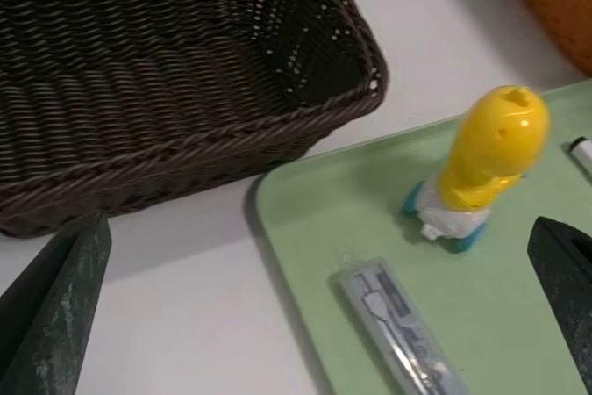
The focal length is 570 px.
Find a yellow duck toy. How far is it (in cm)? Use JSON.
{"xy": [498, 143], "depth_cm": 32.5}
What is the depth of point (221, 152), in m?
0.325
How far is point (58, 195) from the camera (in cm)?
30.2
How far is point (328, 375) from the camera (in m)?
0.359
